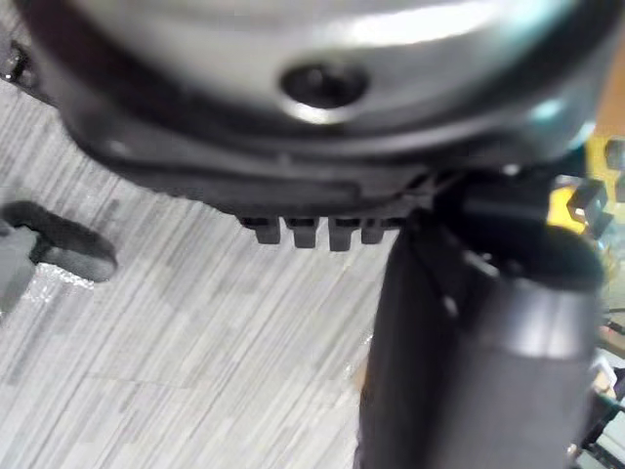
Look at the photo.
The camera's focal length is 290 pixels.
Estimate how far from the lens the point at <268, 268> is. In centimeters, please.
79.7 cm
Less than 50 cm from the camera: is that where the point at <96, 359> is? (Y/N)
N
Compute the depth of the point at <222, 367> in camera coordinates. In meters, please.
0.856 m
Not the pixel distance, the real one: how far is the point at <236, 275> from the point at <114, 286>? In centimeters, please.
26.6 cm
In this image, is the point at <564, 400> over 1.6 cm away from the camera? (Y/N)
Y
